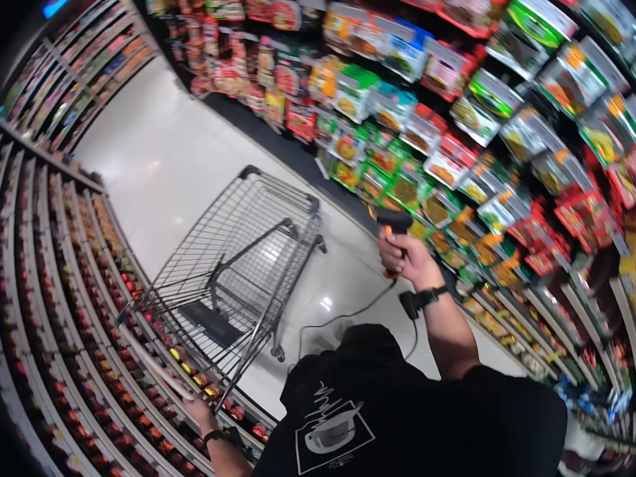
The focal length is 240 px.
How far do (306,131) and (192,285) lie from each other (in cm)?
94.1

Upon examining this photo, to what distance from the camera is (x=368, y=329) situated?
854 millimetres

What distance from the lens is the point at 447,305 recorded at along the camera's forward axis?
453 mm

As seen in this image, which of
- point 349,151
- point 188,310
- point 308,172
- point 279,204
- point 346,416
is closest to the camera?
point 346,416

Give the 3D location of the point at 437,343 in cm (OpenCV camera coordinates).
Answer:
(25.5, 22.9, 44.6)

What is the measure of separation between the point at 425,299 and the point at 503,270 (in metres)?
0.656

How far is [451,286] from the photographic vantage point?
54.66 inches

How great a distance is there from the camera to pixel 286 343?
4.992 ft

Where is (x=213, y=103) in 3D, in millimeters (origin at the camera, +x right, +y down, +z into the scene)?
(-975, -1227, 1846)

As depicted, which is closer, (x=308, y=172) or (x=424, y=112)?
(x=424, y=112)

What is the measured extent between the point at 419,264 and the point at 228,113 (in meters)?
1.963

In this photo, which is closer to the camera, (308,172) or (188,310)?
(188,310)

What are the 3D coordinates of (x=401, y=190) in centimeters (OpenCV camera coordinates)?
(35.8, -20.7, 99.4)

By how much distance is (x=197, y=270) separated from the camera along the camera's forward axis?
3.330 ft

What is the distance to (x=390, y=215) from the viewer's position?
18.37 inches

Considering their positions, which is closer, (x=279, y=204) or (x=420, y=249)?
(x=420, y=249)

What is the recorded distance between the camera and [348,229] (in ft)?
5.527

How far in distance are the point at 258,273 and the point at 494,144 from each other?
1152 millimetres

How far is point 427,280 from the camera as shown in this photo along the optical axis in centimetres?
49.0

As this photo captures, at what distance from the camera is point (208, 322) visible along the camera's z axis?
877mm

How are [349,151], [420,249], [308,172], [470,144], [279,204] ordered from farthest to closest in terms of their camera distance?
1. [308,172]
2. [279,204]
3. [349,151]
4. [470,144]
5. [420,249]

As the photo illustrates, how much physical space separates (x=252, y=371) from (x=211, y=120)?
2.053m

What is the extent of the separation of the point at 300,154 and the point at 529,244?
151.3 centimetres
